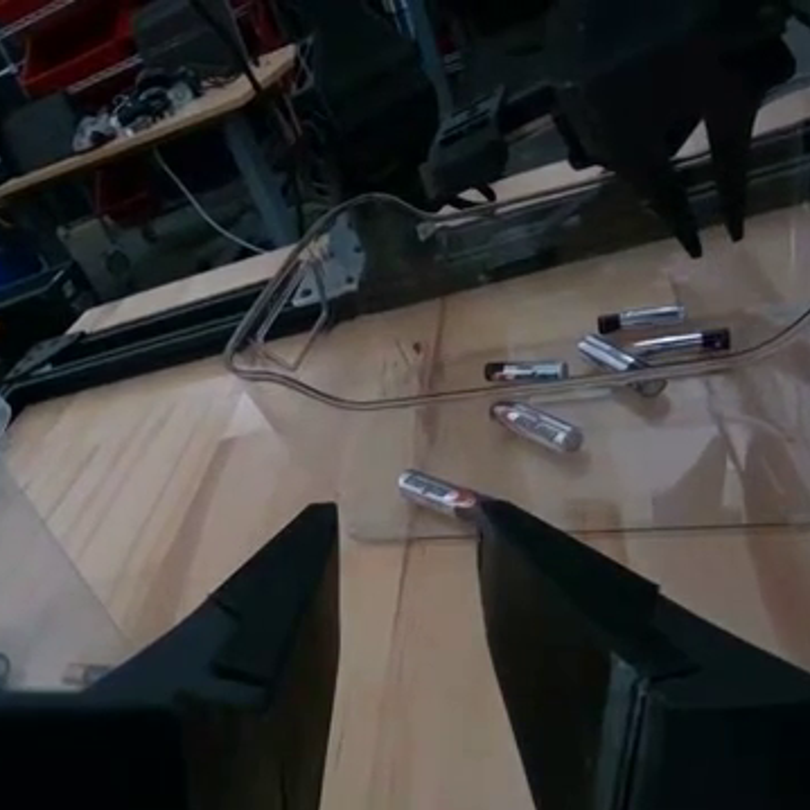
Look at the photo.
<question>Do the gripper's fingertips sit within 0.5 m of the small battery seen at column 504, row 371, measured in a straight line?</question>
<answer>yes</answer>
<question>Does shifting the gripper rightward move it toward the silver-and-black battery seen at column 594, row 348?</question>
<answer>yes</answer>
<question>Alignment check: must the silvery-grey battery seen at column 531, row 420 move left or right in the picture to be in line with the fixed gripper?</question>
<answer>left</answer>
